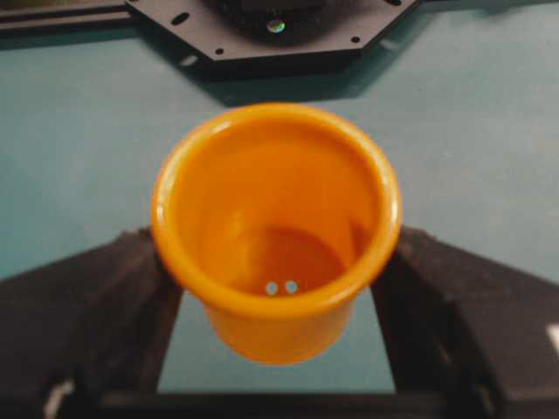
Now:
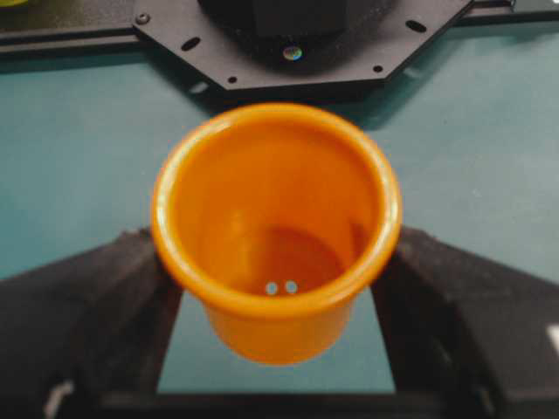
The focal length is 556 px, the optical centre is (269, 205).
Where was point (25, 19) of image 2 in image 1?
out of view
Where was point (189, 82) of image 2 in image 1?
[180, 55]
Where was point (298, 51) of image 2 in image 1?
[281, 25]
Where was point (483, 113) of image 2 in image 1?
[454, 80]
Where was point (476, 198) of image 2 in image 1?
[446, 157]
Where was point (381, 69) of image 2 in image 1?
[358, 40]
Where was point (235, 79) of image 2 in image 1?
[222, 51]
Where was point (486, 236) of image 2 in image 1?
[454, 191]
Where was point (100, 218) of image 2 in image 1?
[99, 181]
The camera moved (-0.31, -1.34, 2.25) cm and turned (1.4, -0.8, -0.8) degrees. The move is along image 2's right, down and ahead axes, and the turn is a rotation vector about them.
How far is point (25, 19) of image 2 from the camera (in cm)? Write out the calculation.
Same point in image 1: out of view, so can't triangulate
Depth ≈ 38.3 cm
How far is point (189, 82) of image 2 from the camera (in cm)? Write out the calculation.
Same point in image 1: (180, 55)
Lens distortion: small
Corrected for the turn = (180, 55) rotated by (-1.4, 0.8, 0.8) degrees = (190, 69)
Parallax in y = 69 − 82 = -13 px
Pixels from centre = 69 − 205 = -136 px
Depth = (focal length × move down − pixels from centre × move ahead) ÷ parallax = (556 × (-1.34) − (-136) × 2.25) ÷ (-13) = (-745.04 − (-306)) ÷ (-13) = -439.04 ÷ (-13) = 33.8 cm
